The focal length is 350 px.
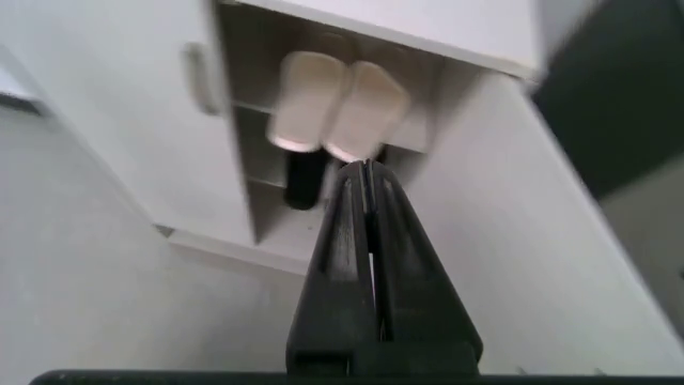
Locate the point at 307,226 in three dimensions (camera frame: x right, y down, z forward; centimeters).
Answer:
(-9.1, 9.8, 98.8)

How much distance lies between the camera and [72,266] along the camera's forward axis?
0.843 metres

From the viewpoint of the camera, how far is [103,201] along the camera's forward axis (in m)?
0.927

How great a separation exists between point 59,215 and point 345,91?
848 mm

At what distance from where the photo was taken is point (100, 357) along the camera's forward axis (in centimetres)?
82.8

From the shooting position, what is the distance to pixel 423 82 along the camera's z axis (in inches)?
21.94

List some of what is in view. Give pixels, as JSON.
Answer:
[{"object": "open door", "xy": [513, 214]}]

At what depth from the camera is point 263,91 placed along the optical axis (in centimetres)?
51.9

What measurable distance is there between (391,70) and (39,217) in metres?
0.955

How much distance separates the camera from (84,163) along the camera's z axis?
94.7cm

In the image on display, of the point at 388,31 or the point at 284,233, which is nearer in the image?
the point at 388,31

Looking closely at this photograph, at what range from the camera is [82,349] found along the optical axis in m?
0.790

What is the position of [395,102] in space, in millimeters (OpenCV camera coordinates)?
(84, -134, 523)

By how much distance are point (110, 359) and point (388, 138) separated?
85.1cm

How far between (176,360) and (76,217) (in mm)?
463

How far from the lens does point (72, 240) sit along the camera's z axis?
34.42 inches

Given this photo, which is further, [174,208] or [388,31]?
[174,208]
